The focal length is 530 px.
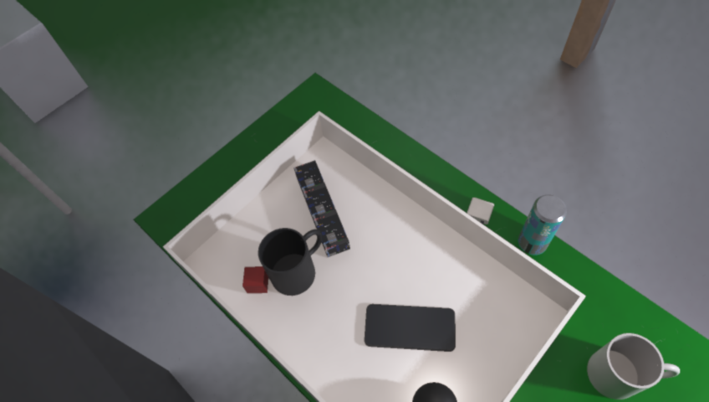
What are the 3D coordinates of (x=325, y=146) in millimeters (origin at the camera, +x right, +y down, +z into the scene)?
(-61, -116, 1114)

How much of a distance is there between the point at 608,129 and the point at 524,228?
1.202m

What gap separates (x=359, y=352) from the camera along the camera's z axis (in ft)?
2.925

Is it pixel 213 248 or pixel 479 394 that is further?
pixel 213 248

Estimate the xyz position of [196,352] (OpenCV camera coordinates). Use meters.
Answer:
(-0.480, 0.457, 1.593)

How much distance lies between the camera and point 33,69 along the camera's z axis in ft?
6.446

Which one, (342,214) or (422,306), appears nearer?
(422,306)

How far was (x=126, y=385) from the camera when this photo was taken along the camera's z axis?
0.981 metres

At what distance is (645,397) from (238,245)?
74.0 centimetres

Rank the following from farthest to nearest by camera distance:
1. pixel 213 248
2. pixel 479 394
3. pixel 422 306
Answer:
pixel 213 248, pixel 422 306, pixel 479 394

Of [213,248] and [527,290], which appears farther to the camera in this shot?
[213,248]

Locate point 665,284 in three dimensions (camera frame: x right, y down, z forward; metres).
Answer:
(0.951, 0.254, 1.605)

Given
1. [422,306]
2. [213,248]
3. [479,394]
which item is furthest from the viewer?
[213,248]

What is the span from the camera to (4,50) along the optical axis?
1850mm

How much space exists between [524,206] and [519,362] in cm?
98.5

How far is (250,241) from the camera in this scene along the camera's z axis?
1.011 meters

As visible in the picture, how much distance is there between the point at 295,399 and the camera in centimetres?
150.5

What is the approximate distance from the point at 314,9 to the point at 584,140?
4.149 feet

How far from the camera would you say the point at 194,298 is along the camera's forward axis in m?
1.680

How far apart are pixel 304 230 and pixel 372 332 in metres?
0.241

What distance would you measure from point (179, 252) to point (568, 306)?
2.285ft

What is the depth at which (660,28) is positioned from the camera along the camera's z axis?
2.142m

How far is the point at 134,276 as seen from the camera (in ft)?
5.684
